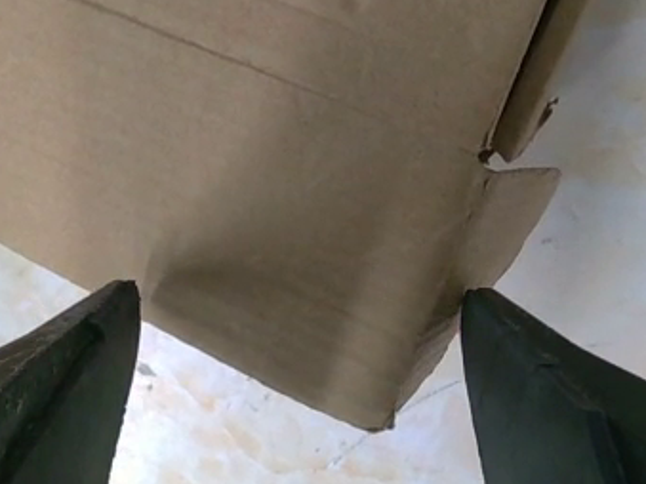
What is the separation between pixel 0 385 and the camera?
0.090 metres

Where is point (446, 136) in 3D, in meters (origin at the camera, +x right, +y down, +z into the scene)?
(0.020, -0.017, 0.122)

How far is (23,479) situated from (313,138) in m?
0.071

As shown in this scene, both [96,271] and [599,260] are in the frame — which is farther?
[599,260]

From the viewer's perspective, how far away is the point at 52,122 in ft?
0.494

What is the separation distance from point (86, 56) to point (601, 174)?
5.09 inches

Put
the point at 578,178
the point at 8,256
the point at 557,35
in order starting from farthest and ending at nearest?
the point at 8,256 → the point at 578,178 → the point at 557,35

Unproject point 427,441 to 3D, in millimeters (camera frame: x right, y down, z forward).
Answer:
(33, 63, 241)

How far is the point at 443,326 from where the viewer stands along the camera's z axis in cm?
14.3

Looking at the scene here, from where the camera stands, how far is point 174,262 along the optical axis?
148 millimetres

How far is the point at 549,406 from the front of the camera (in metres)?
0.096

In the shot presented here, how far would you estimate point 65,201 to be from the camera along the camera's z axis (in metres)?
0.154

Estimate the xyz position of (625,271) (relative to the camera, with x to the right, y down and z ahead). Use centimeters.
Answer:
(8.0, 0.8, 20.0)

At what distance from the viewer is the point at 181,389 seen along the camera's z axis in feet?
0.892

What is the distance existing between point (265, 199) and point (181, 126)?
2.1 centimetres

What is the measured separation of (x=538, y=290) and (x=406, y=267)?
92 mm

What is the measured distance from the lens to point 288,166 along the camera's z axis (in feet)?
0.439

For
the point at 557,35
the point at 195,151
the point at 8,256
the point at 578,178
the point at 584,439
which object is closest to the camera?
the point at 584,439

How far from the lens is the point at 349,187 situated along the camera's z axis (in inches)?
5.13

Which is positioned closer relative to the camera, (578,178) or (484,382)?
(484,382)

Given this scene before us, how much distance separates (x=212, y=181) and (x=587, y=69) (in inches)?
4.04

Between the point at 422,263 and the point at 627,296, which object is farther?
the point at 627,296

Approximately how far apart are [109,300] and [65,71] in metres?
0.049
